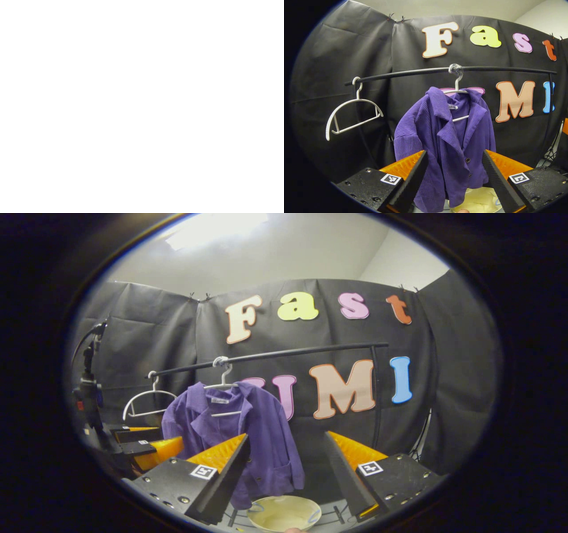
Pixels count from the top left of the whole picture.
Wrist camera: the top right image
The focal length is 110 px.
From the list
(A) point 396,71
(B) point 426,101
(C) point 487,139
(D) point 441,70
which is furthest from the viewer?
(A) point 396,71

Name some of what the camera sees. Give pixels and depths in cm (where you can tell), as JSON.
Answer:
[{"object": "empty white hanger", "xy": [351, 116]}, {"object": "pale laundry hamper", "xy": [477, 202]}, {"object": "black rail", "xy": [426, 71], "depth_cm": 32.1}, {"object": "purple jacket", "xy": [445, 148], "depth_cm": 25.9}]

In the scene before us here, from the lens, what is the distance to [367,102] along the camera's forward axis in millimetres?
573

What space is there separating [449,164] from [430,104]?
19.5 centimetres

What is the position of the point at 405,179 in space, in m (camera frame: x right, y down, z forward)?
(-0.023, 0.072, 0.078)

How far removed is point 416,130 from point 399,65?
64.3 cm

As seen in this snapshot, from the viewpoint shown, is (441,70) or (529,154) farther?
(529,154)

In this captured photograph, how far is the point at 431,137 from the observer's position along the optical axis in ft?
0.83

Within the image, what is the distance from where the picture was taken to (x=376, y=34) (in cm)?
56.8

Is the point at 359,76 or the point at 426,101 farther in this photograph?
the point at 359,76

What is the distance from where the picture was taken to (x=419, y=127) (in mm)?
246

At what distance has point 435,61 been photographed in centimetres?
66.2

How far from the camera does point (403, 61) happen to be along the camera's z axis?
714 millimetres

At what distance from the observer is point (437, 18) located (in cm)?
64.8

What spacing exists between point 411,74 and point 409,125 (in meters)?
0.18

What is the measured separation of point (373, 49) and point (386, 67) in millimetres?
173

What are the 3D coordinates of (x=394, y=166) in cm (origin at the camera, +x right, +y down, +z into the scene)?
(-3.8, 7.2, 10.3)

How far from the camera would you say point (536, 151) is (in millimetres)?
491
